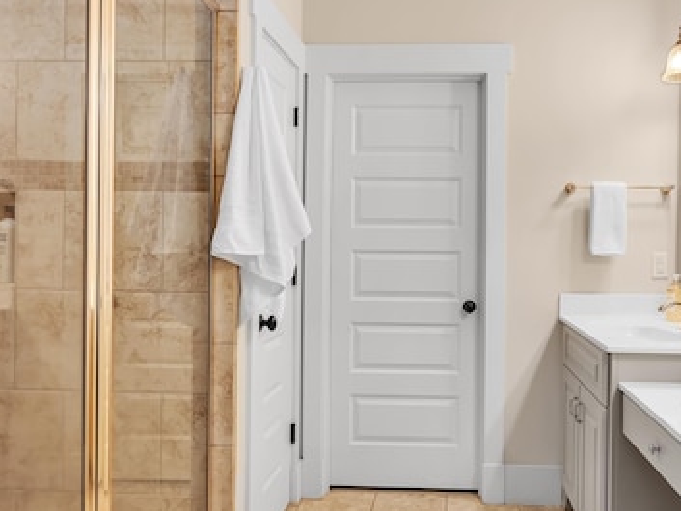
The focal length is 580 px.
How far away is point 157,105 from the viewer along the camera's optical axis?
176 cm

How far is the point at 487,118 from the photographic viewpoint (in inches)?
103

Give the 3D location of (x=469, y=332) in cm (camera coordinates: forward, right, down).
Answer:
(278, 64, 38)

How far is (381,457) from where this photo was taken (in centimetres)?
287

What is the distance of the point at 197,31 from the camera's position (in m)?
1.93

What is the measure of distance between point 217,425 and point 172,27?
4.18 feet

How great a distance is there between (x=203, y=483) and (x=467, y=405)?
1316 mm

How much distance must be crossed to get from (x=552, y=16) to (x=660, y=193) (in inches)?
38.4

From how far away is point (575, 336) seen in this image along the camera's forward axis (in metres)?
2.32

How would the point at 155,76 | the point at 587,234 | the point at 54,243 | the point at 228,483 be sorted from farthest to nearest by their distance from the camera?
the point at 587,234
the point at 228,483
the point at 155,76
the point at 54,243

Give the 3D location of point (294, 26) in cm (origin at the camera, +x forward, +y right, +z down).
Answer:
(266, -20, -105)

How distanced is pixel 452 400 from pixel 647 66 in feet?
6.05

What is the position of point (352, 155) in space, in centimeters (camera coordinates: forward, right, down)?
(283, 7, -49)

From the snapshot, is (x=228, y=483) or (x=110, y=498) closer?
(x=110, y=498)

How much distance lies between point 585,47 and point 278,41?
1.40 meters

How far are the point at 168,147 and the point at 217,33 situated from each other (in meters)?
0.49

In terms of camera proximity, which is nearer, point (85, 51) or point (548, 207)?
point (85, 51)

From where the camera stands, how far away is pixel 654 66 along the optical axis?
8.22 feet

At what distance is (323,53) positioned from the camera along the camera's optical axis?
9.08 feet

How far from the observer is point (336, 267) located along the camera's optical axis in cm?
286

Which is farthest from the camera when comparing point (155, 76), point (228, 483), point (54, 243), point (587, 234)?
point (587, 234)

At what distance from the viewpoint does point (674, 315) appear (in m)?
2.26

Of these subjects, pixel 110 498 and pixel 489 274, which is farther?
pixel 489 274
